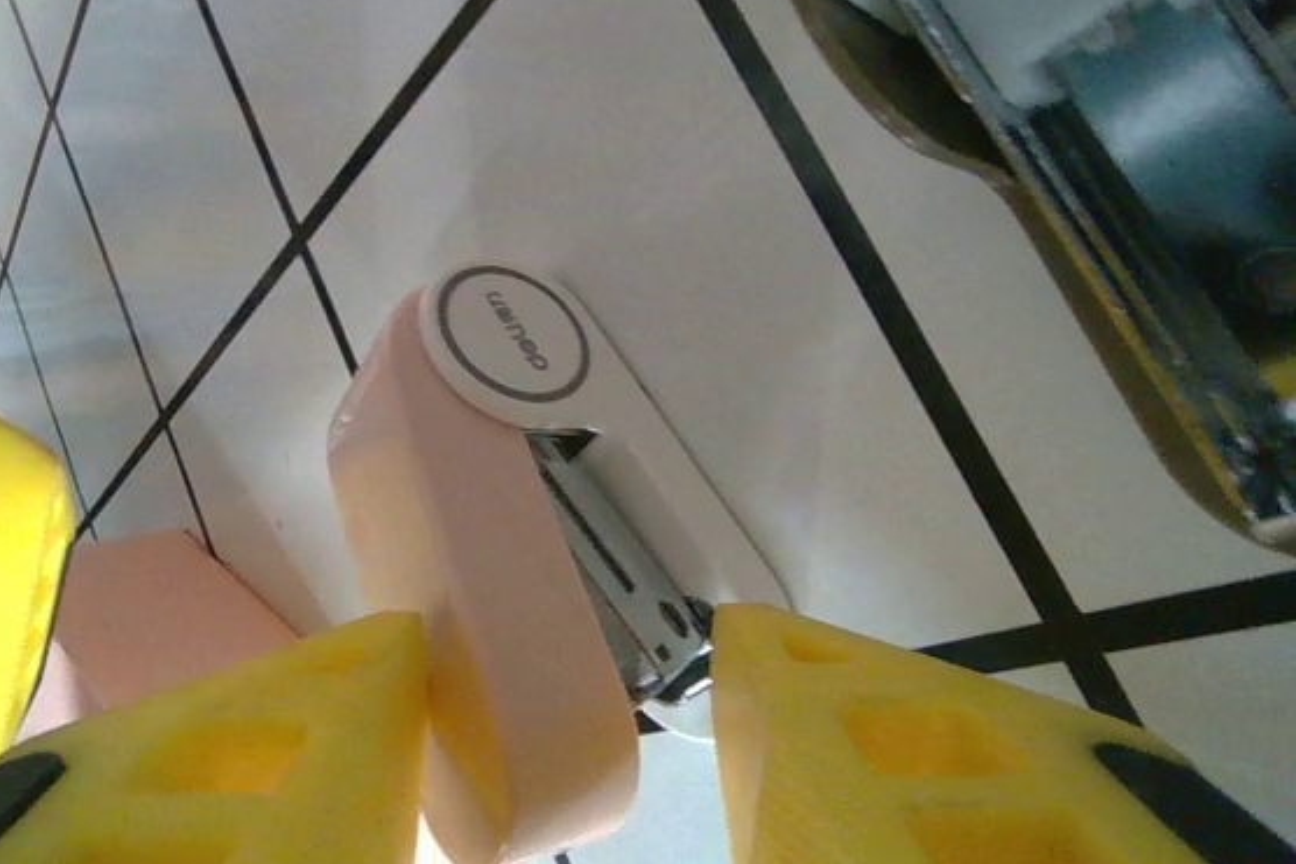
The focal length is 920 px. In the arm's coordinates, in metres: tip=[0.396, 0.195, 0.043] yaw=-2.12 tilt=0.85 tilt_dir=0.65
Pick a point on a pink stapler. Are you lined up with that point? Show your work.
Pink stapler: pixel (502, 634)
Going straight down, the gripper lands at: (569, 656)
Offset right in the image ≈ -0.003 m
Offset up in the image ≈ 0.004 m
Image right, in the arm's axes = (cos(yaw), sin(yaw)) = (cos(-2.12), sin(-2.12)) = (-0.522, -0.853)
Image up, in the arm's axes = (-sin(yaw), cos(yaw)) = (0.853, -0.522)
Move = offset right × image right + offset up × image up = -0.003 × (-0.522, -0.853) + 0.004 × (0.853, -0.522) = (0.005, 0.000) m
Target = tip + move = (0.396, 0.195) + (0.005, 0.000) = (0.401, 0.195) m
Length of the move = √(0.005² + 0.000²) = 0.005 m
Lined up (within 0.02 m)? 0.005 < 0.02, so yes
